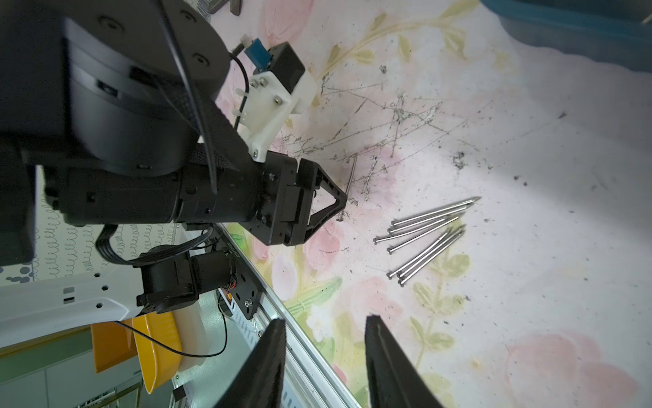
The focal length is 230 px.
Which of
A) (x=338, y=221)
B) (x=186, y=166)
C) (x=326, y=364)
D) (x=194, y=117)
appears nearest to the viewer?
(x=194, y=117)

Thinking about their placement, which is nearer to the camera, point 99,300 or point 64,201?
point 64,201

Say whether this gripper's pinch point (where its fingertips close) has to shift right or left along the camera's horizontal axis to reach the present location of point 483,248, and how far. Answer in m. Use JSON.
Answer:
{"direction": "right", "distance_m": 0.125}

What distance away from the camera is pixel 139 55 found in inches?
3.17

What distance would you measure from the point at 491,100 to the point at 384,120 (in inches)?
3.40

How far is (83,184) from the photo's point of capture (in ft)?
0.38

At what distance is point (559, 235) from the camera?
5.95 inches

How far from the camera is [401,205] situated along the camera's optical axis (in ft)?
0.72

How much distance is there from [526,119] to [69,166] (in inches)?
10.52

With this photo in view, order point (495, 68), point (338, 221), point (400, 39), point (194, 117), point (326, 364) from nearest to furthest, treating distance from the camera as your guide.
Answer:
point (194, 117), point (495, 68), point (400, 39), point (338, 221), point (326, 364)

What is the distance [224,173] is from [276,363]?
0.12 m

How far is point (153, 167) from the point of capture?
113 mm

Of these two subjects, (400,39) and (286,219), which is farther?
(400,39)

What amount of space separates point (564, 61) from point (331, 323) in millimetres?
304

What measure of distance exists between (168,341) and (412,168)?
29.16 inches

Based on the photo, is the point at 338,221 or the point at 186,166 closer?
the point at 186,166

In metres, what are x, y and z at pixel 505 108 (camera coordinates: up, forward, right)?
(0.061, 0.166, 0.133)

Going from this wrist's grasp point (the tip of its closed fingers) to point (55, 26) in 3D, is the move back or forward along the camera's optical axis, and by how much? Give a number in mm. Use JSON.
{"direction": "back", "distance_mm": 23}

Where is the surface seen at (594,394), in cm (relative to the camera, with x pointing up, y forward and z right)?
(-11.5, 14.4, 17.1)

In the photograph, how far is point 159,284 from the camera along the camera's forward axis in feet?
1.10

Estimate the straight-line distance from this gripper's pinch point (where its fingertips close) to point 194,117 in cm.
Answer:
10.1

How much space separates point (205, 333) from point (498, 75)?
2.183 feet

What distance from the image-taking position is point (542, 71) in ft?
0.50

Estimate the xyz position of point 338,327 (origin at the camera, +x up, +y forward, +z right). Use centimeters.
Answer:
(-14.6, 27.9, 1.9)

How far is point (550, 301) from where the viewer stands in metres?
0.15

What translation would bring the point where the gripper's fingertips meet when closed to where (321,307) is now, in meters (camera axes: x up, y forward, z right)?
(-0.079, 0.201, -0.002)

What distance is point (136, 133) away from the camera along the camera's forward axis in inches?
3.81
